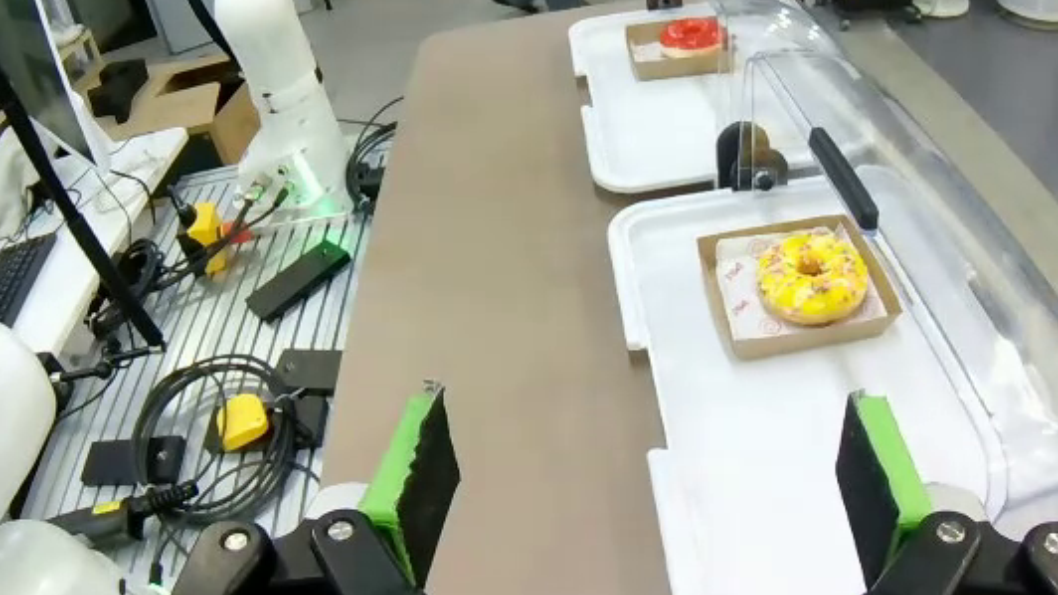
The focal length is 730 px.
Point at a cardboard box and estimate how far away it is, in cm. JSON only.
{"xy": [854, 329], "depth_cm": 54.7}
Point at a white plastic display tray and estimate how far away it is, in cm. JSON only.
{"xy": [756, 534], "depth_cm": 43.6}
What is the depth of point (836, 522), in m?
0.43
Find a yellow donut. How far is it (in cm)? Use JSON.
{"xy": [814, 279], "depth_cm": 57.5}
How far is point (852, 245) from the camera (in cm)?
60.3
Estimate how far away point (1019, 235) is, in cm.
187.0
